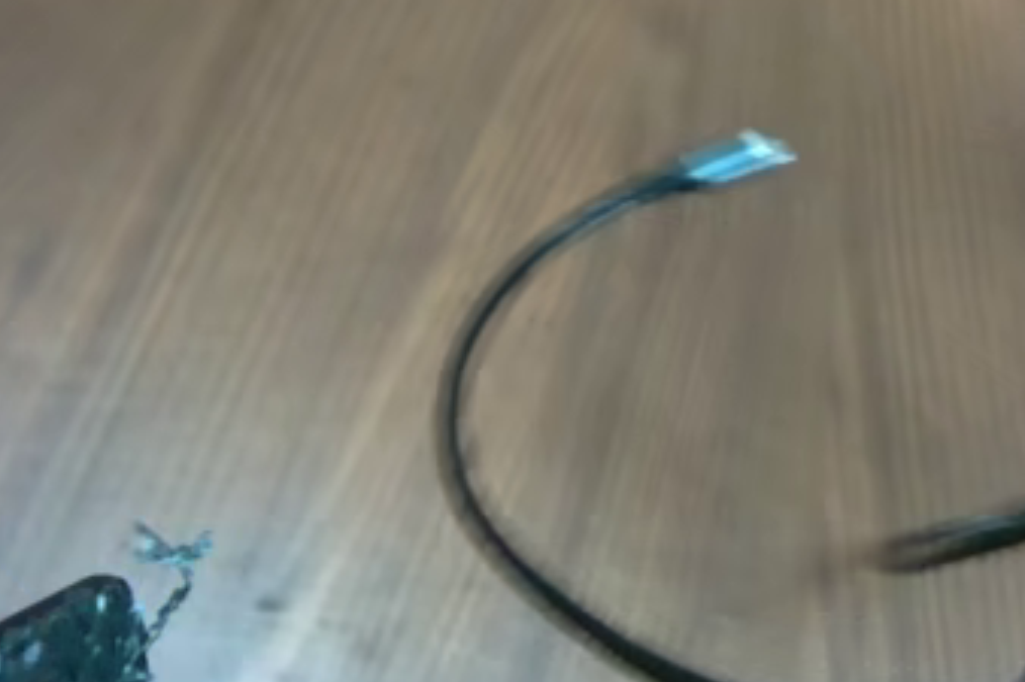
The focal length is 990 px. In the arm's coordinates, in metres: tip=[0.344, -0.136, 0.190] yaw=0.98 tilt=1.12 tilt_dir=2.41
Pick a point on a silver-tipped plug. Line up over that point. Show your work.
Silver-tipped plug: pixel (741, 159)
Where the gripper would land: below the image
Offset right in the image ~ 0.110 m
Offset up in the image ~ 0.289 m
Image right, in the arm's axes = (cos(yaw), sin(yaw)) = (cos(0.98), sin(0.98)) = (0.557, 0.830)
Image up, in the arm's axes = (-sin(yaw), cos(yaw)) = (-0.830, 0.557)
Move = offset right * image right + offset up * image up = 0.110 * (0.557, 0.830) + 0.289 * (-0.830, 0.557) = (-0.179, 0.252) m
New position = tip + move = (0.344, -0.136) + (-0.179, 0.252) = (0.165, 0.116) m
Length of the move = sqrt((-0.179)**2 + 0.252**2) = 0.309 m
Lined up already (within 0.02 m)? 0.309 >= 0.02, so no
